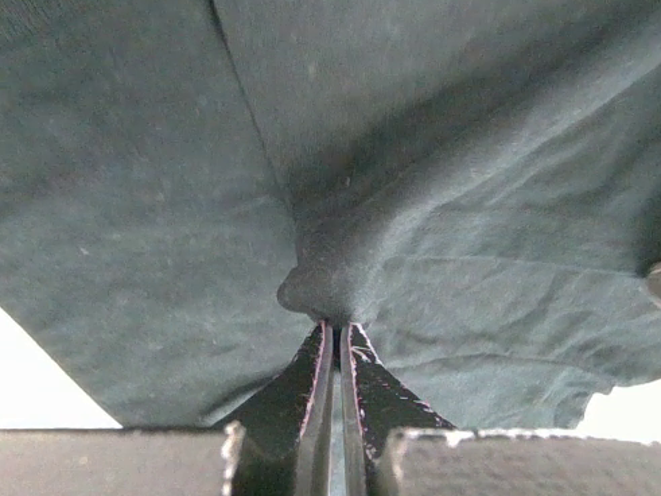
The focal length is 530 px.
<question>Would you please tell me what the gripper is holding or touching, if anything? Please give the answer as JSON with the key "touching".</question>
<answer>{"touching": "dark grey fabric"}</answer>
<question>Tell me which of point (x=330, y=359) and point (x=652, y=7) is more distant from the lens. Reply in plain English.</question>
<answer>Point (x=652, y=7) is more distant.</answer>
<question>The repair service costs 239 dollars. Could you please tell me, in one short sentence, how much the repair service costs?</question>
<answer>The repair service costs 239 dollars.</answer>
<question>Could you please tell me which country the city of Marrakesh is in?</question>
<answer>Morocco</answer>
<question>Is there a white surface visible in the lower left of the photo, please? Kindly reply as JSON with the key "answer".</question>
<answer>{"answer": "yes"}</answer>
<question>I'm wondering how far point (x=24, y=349) is from the spot seen at (x=447, y=142). Reply in plain English.</question>
<answer>Best guess: 15.0 centimeters.</answer>
<question>Find the distance between point (x=190, y=423) and the camera. Reply in plain English.</question>
<answer>Around 20.6 centimeters.</answer>
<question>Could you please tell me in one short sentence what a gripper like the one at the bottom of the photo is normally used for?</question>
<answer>It is normally used for grasping and moving objects.</answer>
